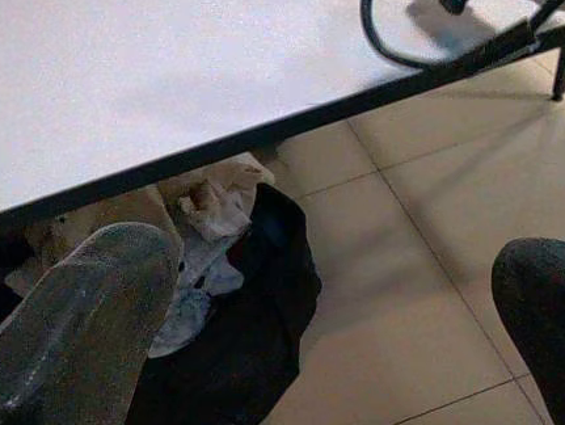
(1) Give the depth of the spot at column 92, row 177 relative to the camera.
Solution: 28.7 centimeters
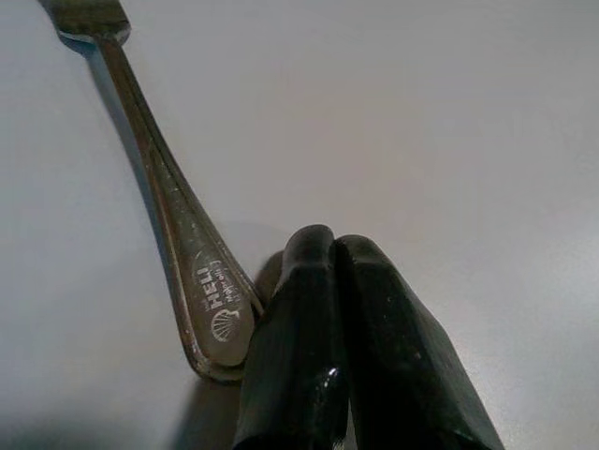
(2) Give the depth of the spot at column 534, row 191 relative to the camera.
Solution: 13.5 centimeters
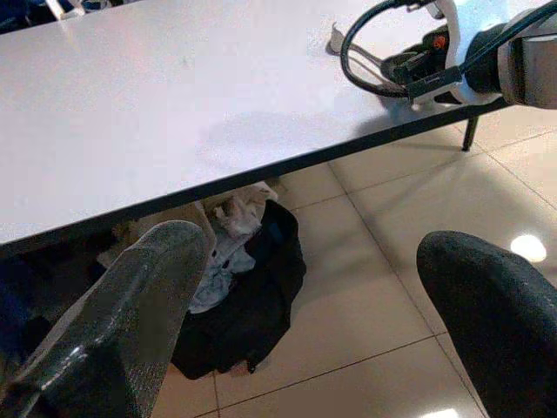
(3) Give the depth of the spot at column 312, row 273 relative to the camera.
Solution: 99.7 centimeters
